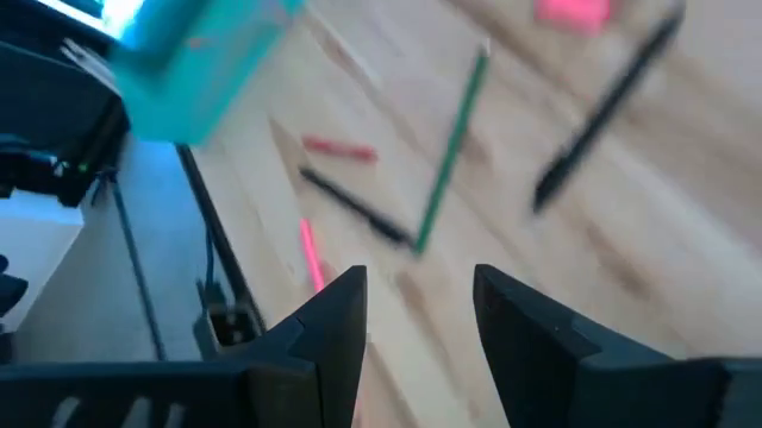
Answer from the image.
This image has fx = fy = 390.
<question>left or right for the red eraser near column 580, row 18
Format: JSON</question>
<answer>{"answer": "right"}</answer>
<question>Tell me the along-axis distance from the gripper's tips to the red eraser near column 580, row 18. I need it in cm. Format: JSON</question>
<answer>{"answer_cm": 18.7}</answer>
